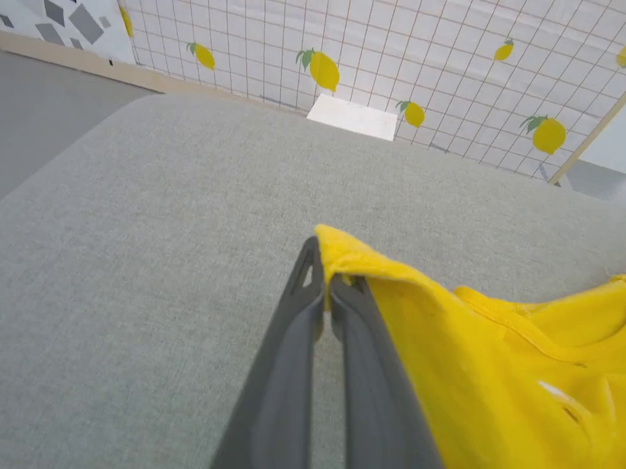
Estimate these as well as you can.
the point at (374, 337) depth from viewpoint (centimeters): 7.0
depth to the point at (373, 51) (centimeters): 73.1
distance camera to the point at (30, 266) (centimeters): 22.3
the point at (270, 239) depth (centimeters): 25.2
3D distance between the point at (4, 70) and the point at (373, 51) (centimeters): 115.8
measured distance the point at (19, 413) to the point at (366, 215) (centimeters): 25.9
